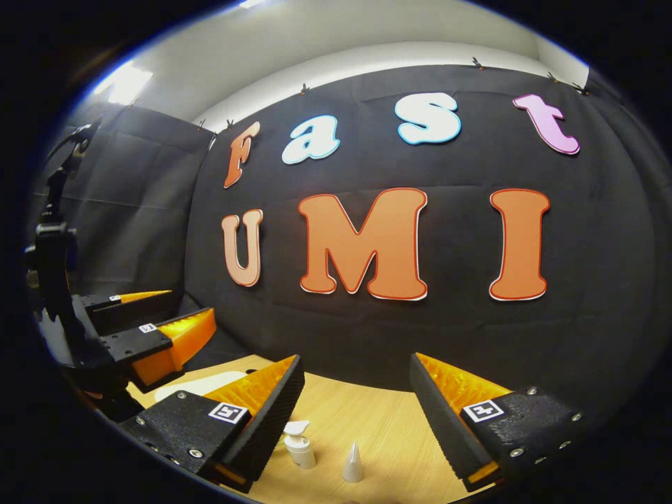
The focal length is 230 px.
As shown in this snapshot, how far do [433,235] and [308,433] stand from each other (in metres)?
0.61

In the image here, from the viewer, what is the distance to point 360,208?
55.2 cm

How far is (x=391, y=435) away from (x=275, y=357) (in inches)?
19.72

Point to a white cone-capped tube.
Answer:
(353, 463)

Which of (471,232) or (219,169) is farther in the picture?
(219,169)

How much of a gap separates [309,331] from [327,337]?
2.45 inches

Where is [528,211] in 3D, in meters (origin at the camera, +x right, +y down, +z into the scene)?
(0.419, -0.118, 0.373)

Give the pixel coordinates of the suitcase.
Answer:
(197, 384)

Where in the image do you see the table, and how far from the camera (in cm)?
[386, 420], 42.8 cm

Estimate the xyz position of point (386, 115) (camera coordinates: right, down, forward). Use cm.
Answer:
(13.1, -44.3, 53.8)

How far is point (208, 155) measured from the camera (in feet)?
3.15

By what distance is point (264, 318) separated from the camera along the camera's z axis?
0.72 meters

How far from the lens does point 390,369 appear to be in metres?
0.53

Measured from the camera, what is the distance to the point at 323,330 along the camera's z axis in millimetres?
610

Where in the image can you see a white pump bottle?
(301, 444)

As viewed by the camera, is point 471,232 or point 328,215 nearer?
point 471,232

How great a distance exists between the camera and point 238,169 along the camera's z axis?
0.84 meters

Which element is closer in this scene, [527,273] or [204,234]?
[527,273]

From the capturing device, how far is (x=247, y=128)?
850 mm

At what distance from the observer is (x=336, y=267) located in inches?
22.83

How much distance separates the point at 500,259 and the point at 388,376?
44.4 centimetres
